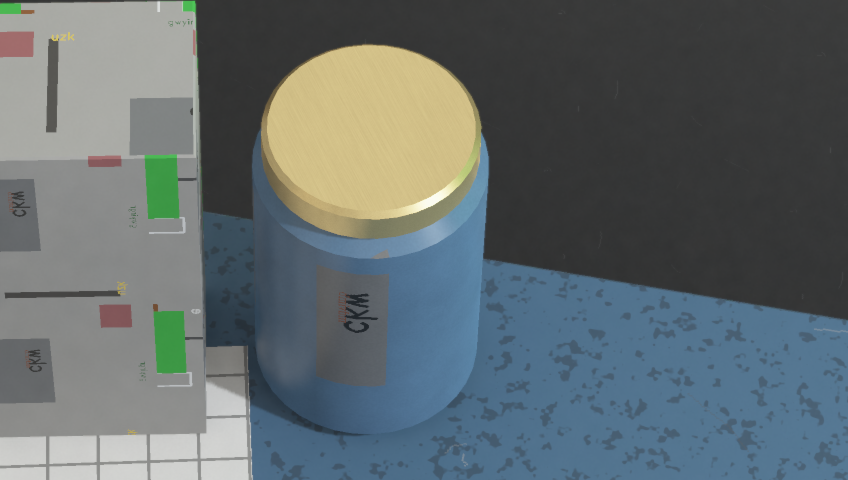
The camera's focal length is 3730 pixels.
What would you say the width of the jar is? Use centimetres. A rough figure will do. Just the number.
8
